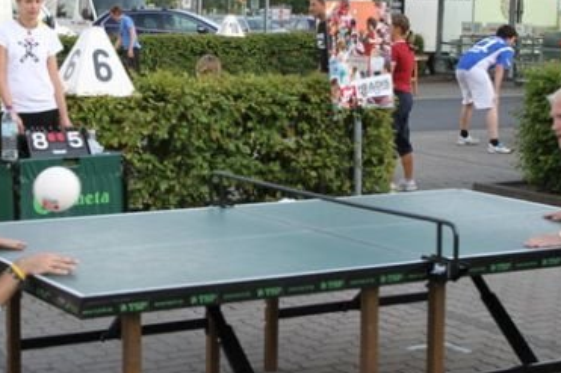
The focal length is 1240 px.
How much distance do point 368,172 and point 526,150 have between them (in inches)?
91.7

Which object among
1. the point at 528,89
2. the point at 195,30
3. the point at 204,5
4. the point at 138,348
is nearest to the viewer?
the point at 138,348

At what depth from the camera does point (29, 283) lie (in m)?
4.69

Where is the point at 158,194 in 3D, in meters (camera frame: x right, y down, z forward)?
(-0.95, 0.06, 9.64)

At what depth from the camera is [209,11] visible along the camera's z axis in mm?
38723

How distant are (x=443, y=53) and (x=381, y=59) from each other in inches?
869

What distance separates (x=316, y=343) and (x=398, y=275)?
2535 millimetres

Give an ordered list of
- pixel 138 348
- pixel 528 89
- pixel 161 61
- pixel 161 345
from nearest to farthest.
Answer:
pixel 138 348 < pixel 161 345 < pixel 528 89 < pixel 161 61

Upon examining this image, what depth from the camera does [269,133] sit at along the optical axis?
33.3ft

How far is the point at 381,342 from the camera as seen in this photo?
7585 millimetres

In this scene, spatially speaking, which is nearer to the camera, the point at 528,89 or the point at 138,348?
the point at 138,348

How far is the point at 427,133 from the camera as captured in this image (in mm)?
18954

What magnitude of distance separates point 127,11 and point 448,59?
827 centimetres

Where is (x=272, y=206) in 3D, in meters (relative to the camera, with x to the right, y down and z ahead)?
(-0.04, 0.11, 6.73)

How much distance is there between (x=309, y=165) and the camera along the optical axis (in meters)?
10.4

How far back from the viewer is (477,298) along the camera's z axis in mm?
8771

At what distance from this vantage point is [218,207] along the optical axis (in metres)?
6.66

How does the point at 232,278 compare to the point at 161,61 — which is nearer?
the point at 232,278

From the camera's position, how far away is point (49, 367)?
22.5ft

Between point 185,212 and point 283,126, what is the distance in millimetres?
3830

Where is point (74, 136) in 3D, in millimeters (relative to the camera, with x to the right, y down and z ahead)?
(-1475, -358, 8837)

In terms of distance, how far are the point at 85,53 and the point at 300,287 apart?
510 centimetres

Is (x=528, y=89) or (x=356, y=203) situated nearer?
(x=356, y=203)
